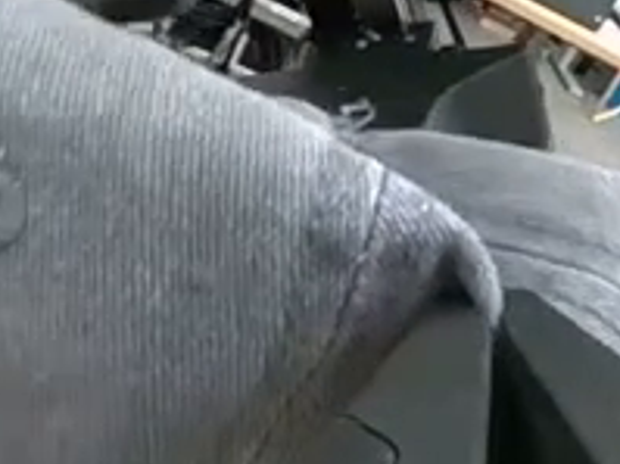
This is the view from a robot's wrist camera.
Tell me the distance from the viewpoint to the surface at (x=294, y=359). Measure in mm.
102 millimeters from the camera.
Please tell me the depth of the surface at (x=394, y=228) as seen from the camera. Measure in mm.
The surface at (x=394, y=228) sits about 101 millimeters away.
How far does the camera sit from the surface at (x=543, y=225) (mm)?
The surface at (x=543, y=225) sits about 121 millimeters away.
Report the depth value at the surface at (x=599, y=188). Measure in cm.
Roughly 12.6 centimeters from the viewpoint.
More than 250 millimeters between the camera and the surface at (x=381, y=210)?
no
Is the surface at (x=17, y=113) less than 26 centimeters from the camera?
yes
